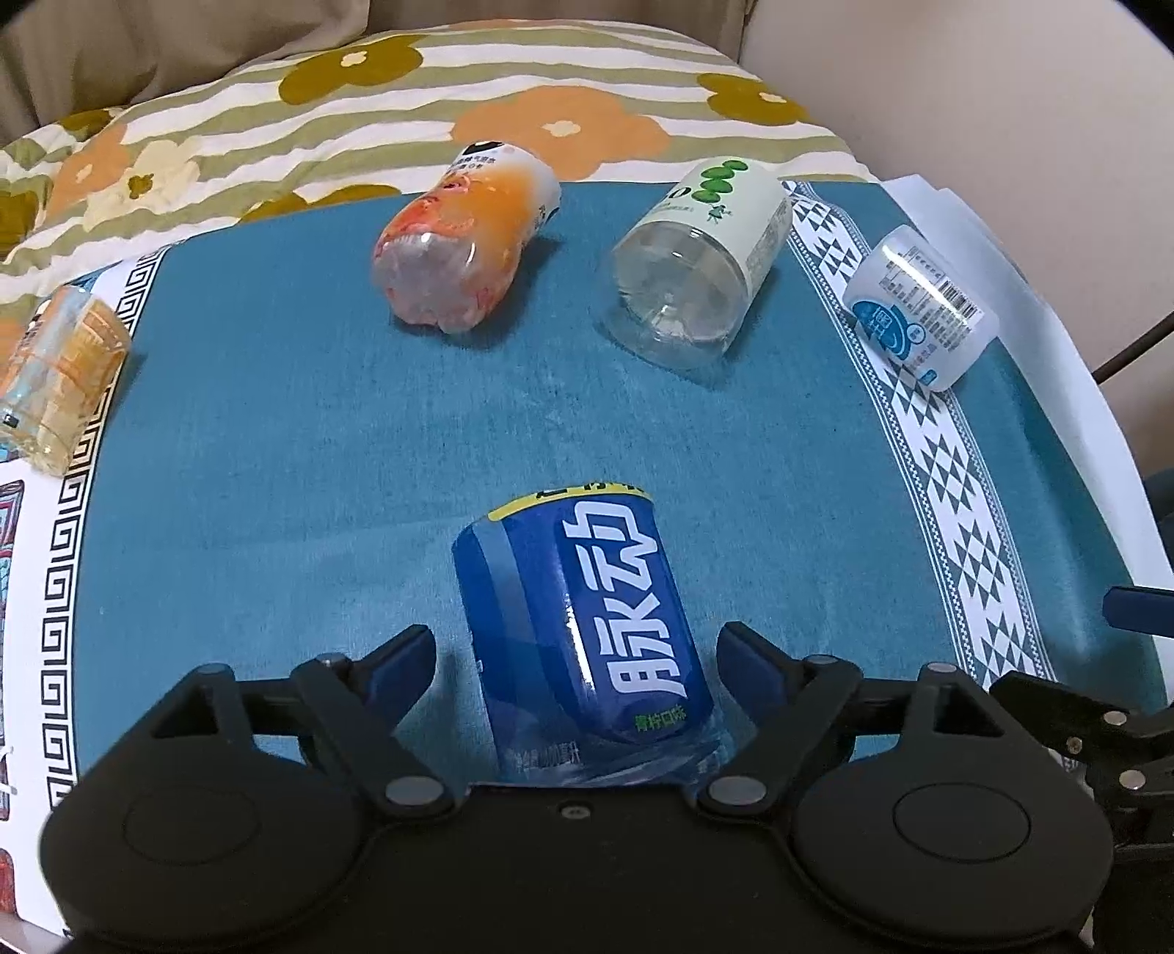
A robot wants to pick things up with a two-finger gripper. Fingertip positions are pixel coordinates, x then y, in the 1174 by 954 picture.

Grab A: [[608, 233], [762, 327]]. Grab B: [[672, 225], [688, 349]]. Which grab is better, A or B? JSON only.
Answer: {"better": "A", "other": "finger_hits_object"}

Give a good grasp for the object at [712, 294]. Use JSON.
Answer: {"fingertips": [[637, 215], [786, 288]]}

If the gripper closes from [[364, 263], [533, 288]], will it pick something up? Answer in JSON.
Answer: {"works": true}

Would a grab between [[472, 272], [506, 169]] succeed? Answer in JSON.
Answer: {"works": false, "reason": "finger_hits_object"}

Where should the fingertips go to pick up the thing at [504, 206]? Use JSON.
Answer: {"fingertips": [[417, 194], [575, 240]]}

